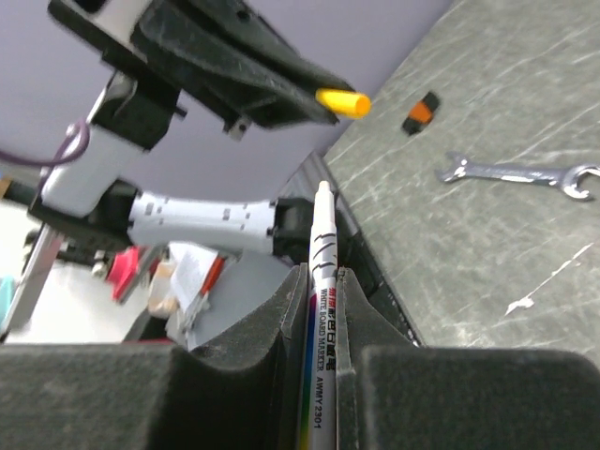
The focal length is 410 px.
| the marker at (322, 234) observed depth | 15.0 cm |
| the surface at (21, 315) observed depth | 95.6 cm |
| the surface at (182, 172) observed depth | 83.5 cm |
| the surface at (494, 232) observed depth | 47.3 cm |
